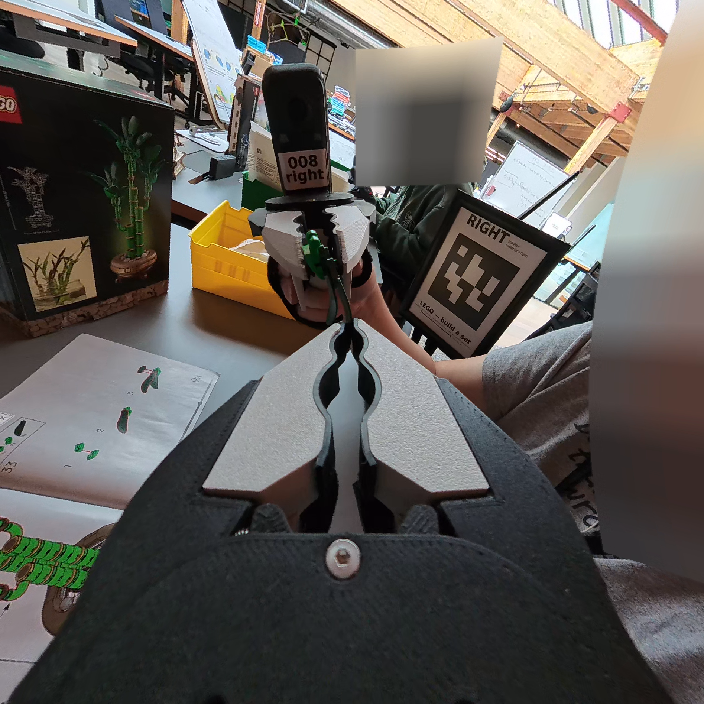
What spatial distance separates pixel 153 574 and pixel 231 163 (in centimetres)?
119.4

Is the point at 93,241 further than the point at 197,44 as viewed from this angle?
No

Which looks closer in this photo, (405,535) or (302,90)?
(405,535)

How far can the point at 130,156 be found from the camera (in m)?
0.344

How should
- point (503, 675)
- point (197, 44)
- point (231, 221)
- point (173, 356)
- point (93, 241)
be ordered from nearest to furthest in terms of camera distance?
point (503, 675) < point (93, 241) < point (173, 356) < point (231, 221) < point (197, 44)

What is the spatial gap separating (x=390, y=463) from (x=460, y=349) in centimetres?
66.4

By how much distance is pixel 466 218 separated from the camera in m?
0.614

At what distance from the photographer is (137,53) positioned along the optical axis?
134.55 inches

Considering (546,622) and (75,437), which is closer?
(546,622)

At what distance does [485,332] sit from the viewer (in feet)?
2.085

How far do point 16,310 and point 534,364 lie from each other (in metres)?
0.599

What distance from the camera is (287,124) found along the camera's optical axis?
0.226m

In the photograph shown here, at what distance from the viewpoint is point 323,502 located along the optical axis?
34.9cm

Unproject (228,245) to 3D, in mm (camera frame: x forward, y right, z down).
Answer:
(669, -276, -240)

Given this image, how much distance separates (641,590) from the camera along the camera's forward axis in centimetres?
23.7

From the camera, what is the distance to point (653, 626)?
0.221 meters

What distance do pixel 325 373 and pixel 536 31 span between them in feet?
24.316

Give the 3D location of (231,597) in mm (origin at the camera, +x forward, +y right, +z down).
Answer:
(46, -18, 38)

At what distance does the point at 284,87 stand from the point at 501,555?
0.926 ft

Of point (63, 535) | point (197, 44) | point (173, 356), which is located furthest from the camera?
point (197, 44)

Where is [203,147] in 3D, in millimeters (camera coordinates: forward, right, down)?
(1102, -548, -756)

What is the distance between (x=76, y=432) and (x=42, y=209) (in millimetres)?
226

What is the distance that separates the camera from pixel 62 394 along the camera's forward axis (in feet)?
1.071
